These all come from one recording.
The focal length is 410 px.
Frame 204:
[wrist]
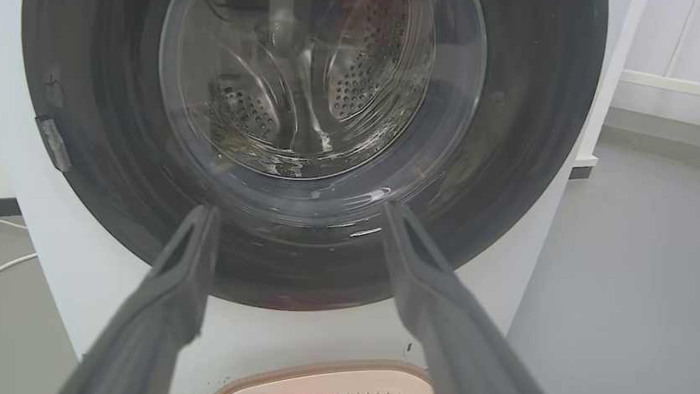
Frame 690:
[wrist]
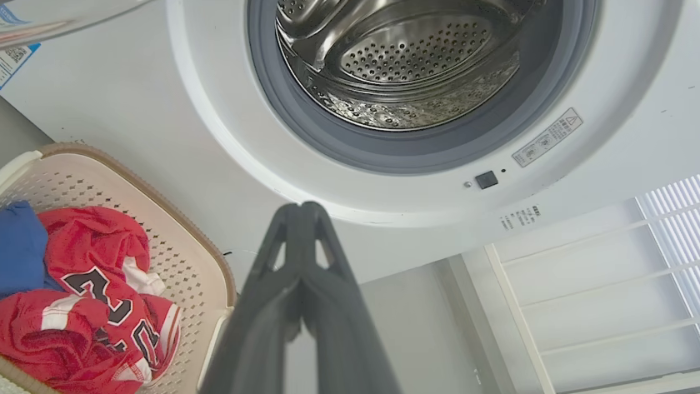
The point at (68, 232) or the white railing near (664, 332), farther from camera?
The white railing near (664, 332)
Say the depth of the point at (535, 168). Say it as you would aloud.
Fifty-one centimetres
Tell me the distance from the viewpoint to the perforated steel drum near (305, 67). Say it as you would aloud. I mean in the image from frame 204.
Forty-one centimetres
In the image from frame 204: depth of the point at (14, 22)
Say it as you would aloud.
Twenty-nine centimetres
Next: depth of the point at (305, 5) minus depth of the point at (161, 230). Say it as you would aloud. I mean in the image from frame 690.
Twenty-four centimetres
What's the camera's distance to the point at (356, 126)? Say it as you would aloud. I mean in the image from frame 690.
Fifty-four centimetres
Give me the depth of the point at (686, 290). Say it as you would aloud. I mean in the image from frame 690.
One hundred sixty-six centimetres
